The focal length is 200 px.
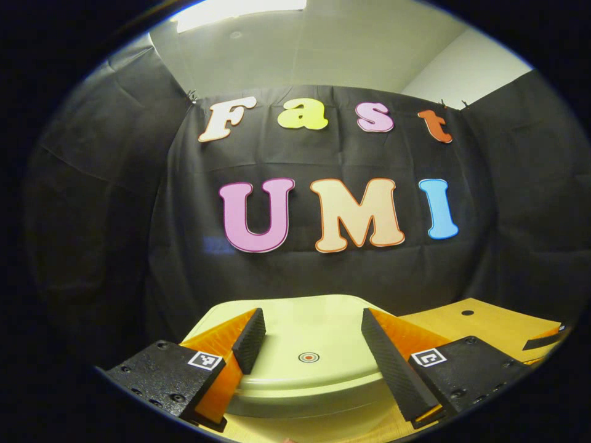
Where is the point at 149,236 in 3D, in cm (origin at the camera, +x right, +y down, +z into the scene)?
(-66.6, 7.0, 71.2)

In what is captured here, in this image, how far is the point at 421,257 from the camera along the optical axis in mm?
636

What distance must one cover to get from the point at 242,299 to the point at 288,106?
94.8 cm

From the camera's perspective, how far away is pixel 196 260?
0.703 metres

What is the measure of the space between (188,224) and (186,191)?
16.2cm

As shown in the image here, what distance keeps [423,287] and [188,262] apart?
3.134ft

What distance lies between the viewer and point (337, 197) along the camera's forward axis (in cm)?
68.7

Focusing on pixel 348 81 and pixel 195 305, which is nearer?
pixel 195 305

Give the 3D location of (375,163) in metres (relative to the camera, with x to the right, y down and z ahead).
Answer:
(0.316, -0.264, 0.709)

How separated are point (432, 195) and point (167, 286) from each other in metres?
1.224

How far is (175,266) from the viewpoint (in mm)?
705

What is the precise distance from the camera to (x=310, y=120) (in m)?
0.746

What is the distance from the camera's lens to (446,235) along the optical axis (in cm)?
63.4

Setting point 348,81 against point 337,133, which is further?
point 348,81

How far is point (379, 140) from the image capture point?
2.383 ft

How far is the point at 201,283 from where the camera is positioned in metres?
0.692

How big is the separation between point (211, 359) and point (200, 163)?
0.855m

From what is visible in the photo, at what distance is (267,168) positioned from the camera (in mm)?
714

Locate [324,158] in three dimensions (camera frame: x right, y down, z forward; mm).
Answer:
(109, -276, 715)

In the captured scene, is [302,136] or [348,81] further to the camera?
[348,81]

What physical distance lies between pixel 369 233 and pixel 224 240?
0.531 m
